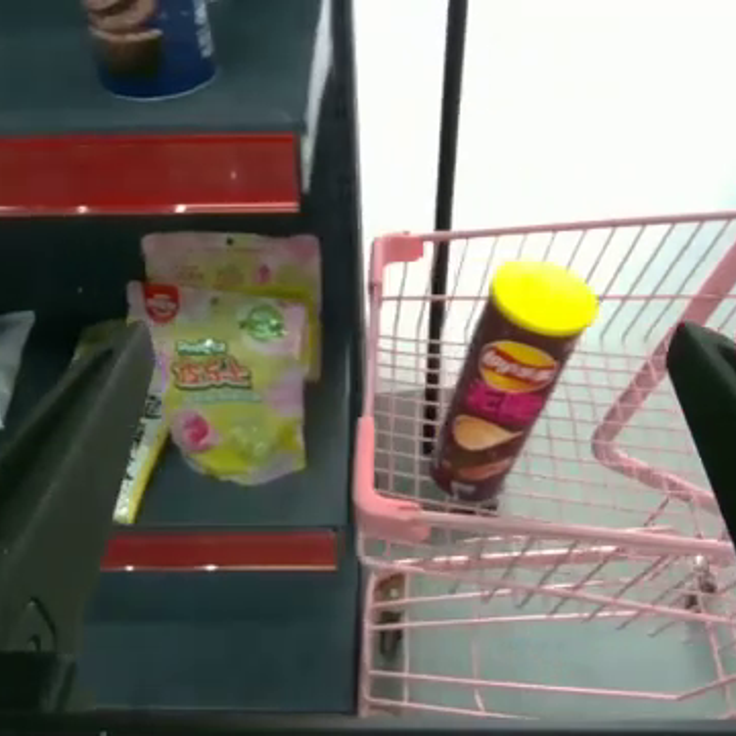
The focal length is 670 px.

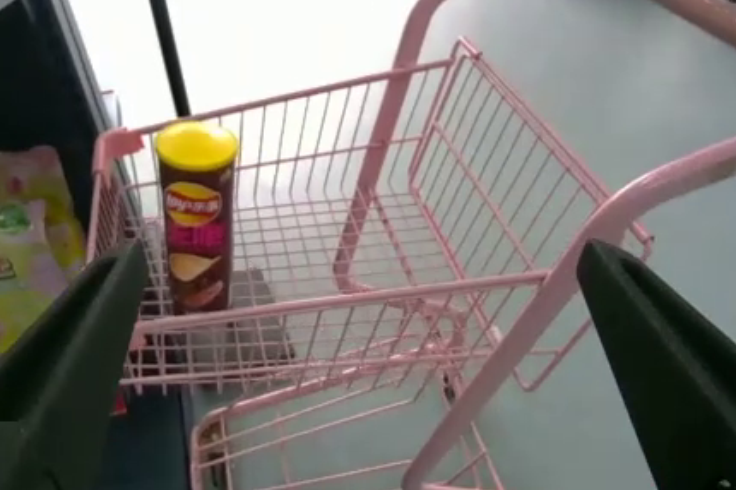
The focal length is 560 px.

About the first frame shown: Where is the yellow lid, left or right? Right.
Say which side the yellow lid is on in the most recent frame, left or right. Left.
